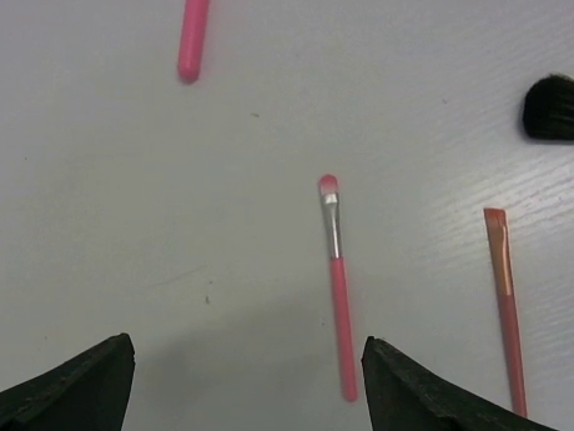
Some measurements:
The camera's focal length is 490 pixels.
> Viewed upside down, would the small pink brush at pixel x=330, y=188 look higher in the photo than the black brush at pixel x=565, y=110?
Yes
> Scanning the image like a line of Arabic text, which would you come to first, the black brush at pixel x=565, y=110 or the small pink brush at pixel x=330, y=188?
The black brush
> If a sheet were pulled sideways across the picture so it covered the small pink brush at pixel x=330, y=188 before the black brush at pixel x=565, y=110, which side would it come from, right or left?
Left
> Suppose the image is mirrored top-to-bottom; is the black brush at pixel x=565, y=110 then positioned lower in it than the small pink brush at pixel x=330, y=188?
Yes
